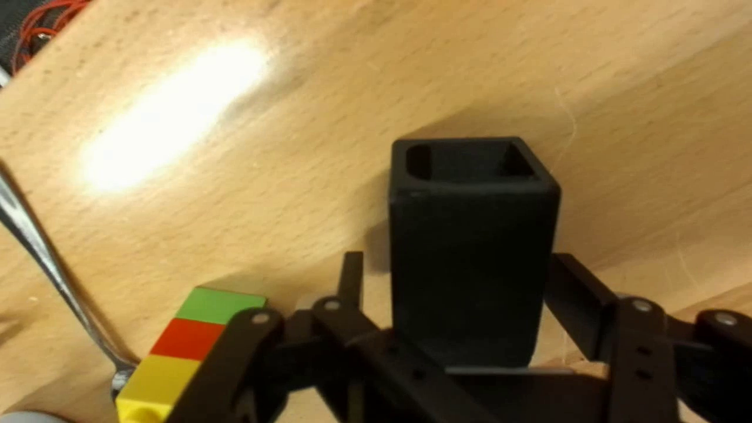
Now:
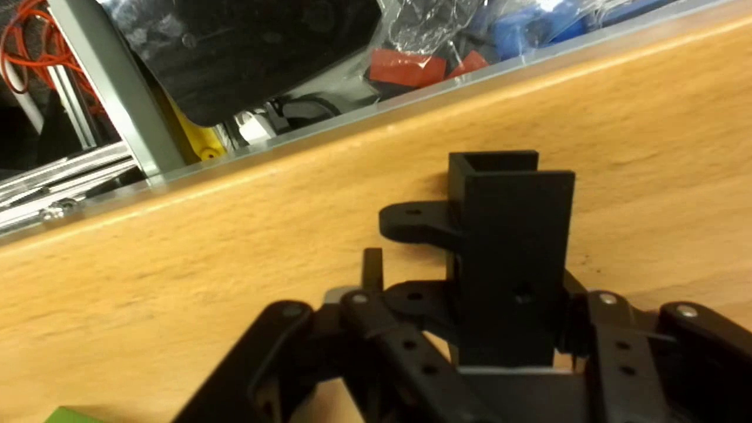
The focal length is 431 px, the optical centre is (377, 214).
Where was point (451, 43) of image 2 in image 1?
out of view
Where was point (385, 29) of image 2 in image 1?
out of view
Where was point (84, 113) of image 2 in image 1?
hidden
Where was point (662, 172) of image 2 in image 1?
out of view
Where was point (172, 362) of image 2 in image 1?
[346, 159]
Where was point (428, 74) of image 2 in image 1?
out of view
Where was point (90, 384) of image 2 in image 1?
[234, 237]
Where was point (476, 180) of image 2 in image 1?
moved
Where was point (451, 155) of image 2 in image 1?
moved
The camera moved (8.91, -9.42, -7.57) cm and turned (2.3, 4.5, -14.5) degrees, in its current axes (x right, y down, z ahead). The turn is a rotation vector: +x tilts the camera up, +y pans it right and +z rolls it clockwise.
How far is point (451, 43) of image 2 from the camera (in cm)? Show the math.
In image 1: out of view, so can't triangulate
Depth by eye ≈ 25.9 cm
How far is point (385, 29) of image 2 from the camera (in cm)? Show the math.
In image 1: out of view, so can't triangulate
Depth by eye ≈ 26.6 cm
